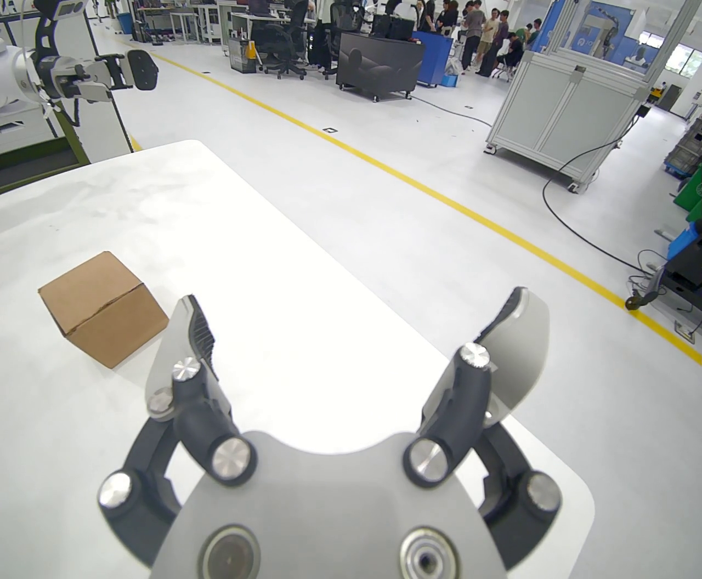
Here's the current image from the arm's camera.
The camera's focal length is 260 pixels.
### Estimate how far from the lens the point at (541, 174) is. Tell me briefly.
About 2.57 m.

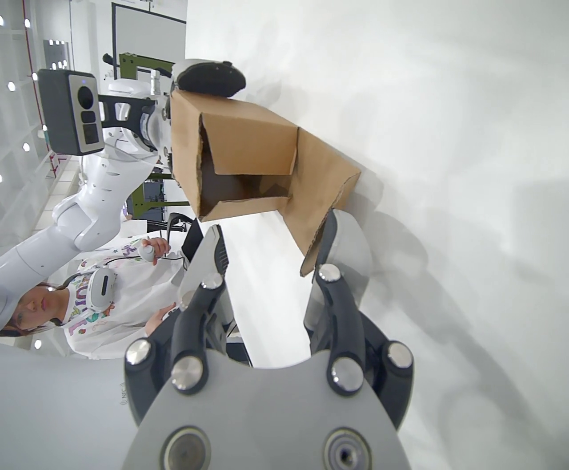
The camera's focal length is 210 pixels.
### Estimate how far from the lens the point at (195, 240) is. Tell me briefly.
About 0.86 m.

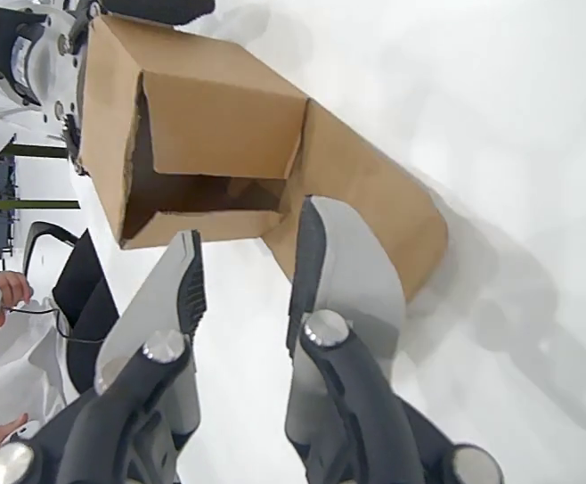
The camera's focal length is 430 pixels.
### Estimate how far from the lens the point at (196, 271) is. Tell me briefly.
About 0.11 m.

